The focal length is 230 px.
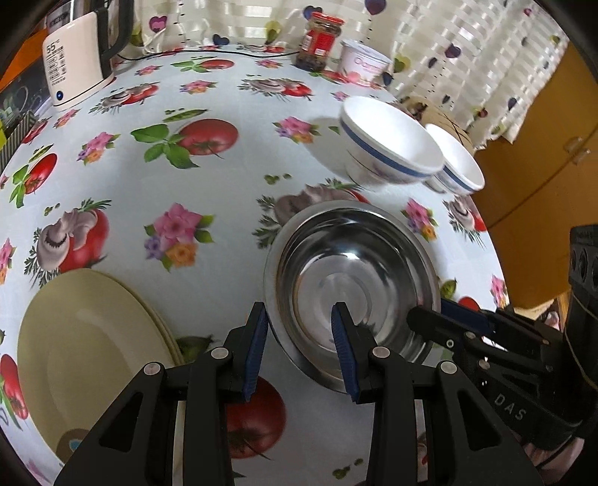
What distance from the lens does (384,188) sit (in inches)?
9.46

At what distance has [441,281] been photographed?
0.679 ft

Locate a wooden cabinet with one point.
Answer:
[538, 168]

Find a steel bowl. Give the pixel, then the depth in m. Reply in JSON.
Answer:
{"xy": [355, 277], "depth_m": 0.171}

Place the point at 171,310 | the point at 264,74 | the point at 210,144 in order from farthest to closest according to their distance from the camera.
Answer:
1. the point at 264,74
2. the point at 210,144
3. the point at 171,310

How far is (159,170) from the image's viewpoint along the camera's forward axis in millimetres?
178

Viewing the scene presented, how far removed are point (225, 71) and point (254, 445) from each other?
48.3 cm

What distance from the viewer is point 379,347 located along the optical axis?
7.8 centimetres

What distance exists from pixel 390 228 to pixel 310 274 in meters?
0.069

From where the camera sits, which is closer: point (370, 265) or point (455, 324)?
point (455, 324)

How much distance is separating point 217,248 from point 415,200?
8.98 inches

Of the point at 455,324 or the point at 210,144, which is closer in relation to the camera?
the point at 455,324

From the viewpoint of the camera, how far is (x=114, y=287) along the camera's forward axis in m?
0.103

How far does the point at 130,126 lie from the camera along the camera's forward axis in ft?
0.631

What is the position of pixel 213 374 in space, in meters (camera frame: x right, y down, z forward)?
(-0.028, 0.040, 0.064)

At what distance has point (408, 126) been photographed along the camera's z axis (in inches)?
8.23

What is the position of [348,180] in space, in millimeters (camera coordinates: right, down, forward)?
(54, -74, 229)

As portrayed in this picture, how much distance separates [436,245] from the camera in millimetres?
226

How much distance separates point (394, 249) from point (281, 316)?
104mm
